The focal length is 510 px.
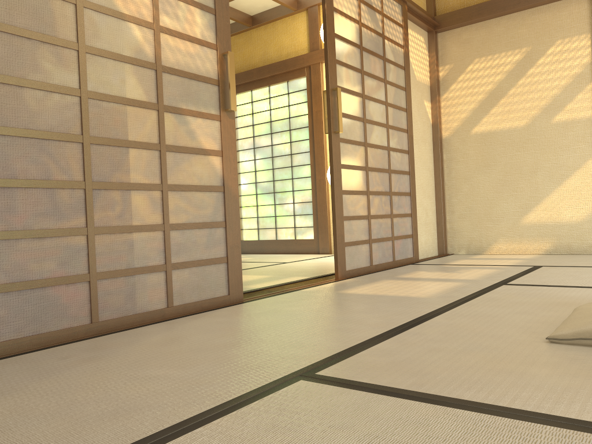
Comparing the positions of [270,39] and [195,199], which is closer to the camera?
[195,199]

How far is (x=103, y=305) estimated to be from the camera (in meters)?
2.06

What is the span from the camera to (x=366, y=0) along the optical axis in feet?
12.8

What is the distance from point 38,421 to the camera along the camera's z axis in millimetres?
1114

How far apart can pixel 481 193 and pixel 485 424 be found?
4274 millimetres

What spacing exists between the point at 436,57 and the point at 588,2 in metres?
1.34

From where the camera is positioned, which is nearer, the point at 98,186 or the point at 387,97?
the point at 98,186

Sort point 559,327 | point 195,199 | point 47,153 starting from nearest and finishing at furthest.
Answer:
1. point 559,327
2. point 47,153
3. point 195,199

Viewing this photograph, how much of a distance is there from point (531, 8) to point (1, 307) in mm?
4804

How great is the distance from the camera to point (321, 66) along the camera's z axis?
5945 millimetres

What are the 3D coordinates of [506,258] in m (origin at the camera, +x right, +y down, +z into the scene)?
(1.79, 0.31, 4.38)

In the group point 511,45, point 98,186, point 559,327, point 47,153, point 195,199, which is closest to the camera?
point 559,327

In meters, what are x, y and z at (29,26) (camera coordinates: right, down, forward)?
(-0.97, -0.71, 1.86)

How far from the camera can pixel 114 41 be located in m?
2.14

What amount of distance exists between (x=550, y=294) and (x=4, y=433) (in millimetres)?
2267

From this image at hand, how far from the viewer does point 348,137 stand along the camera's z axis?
363cm

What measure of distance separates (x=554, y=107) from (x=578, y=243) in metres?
1.22

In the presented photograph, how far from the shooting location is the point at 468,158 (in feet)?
16.5

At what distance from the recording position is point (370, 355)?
1509mm

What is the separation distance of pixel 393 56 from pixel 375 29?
34 cm

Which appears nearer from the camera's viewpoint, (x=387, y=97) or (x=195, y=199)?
(x=195, y=199)

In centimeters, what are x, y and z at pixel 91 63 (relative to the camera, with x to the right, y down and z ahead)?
(-82, -63, 205)

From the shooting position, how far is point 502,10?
469 centimetres
